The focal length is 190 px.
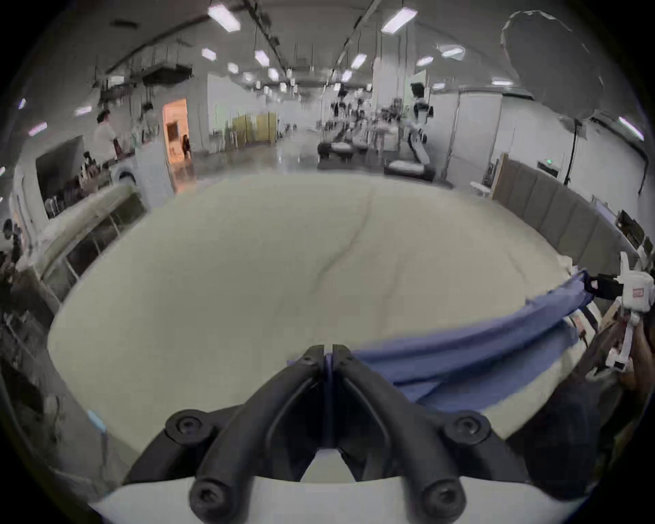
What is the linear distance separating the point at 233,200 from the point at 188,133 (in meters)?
7.288

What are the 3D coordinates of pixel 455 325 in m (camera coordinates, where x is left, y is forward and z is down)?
(-0.206, 0.261, 0.102)

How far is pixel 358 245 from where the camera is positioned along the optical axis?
422mm

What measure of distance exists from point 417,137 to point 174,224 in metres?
2.795

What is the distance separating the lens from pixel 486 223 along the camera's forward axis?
0.625 meters

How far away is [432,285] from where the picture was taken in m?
0.331

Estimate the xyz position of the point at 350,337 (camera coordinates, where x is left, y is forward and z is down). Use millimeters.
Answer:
(-30, 249, 102)

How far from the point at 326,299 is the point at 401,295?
0.126 meters

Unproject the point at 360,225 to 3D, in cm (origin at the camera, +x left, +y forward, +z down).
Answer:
(-8.5, 49.4, -9.7)

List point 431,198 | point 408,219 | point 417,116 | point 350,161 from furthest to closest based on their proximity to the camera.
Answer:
point 350,161
point 417,116
point 431,198
point 408,219

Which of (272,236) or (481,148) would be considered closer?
(272,236)

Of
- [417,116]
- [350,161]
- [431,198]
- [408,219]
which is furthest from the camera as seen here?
[350,161]

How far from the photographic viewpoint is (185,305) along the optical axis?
266 mm

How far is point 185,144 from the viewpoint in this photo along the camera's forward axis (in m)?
4.788

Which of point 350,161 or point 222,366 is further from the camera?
point 350,161

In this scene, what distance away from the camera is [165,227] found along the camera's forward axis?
47.8 cm

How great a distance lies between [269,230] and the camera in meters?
0.461

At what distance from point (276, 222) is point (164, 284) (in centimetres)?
31.2

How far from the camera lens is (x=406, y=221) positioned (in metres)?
0.539

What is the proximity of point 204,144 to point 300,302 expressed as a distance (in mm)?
7426

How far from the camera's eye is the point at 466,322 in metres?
0.264

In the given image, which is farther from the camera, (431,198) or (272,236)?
(431,198)

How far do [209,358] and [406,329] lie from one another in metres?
0.278
